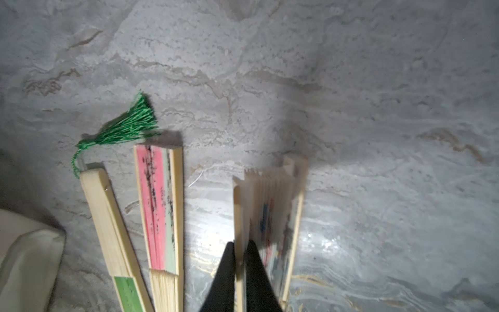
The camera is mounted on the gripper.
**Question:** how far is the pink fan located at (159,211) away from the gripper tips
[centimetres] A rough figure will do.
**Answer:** 8 centimetres.

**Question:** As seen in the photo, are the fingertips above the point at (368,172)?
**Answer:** No.

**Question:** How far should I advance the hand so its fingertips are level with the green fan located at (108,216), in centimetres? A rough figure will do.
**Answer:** 6 centimetres.

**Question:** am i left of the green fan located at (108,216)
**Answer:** No.

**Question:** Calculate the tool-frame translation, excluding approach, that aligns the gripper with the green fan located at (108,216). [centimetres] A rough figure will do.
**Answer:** Left 13 centimetres, then down 3 centimetres.

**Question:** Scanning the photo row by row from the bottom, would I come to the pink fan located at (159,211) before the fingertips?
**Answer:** No.

